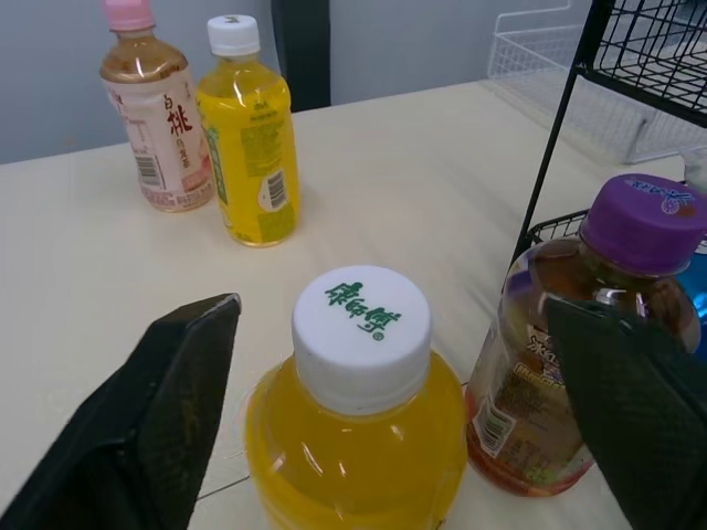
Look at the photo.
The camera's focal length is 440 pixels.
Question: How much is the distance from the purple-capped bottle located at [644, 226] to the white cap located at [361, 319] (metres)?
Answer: It's about 0.084 m.

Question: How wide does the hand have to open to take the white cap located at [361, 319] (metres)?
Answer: I'd put it at 0.030 m.

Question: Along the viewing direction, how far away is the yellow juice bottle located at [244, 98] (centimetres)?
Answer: Estimated at 26.8 cm.

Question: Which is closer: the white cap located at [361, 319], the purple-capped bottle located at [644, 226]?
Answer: It looks like the white cap is nearer.

